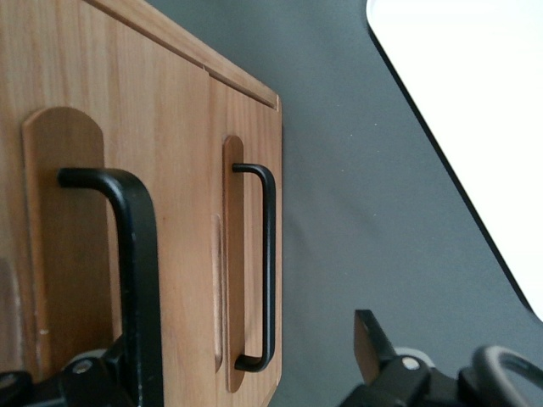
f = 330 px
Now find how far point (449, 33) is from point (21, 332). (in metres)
0.382
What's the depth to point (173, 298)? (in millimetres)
192
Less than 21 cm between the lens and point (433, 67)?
no
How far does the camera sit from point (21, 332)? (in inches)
4.3
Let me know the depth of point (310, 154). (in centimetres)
37.0
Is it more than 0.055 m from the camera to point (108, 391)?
yes
